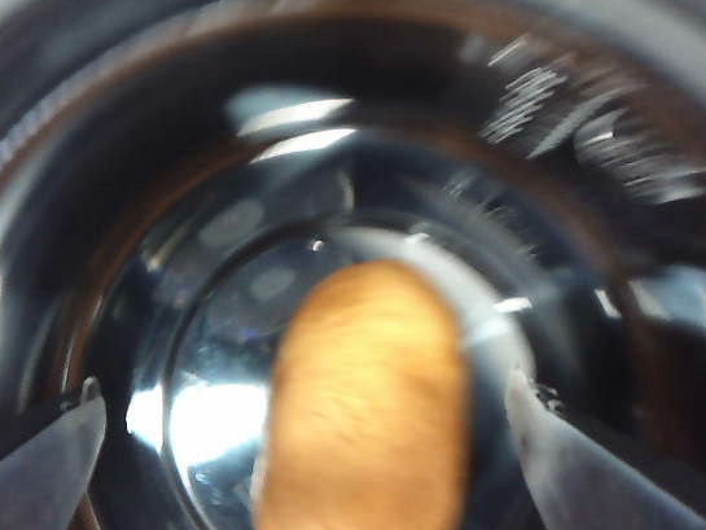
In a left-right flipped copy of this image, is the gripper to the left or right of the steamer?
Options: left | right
left
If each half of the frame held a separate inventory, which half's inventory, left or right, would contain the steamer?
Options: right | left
left
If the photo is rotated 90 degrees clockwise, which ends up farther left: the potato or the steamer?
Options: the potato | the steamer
the potato
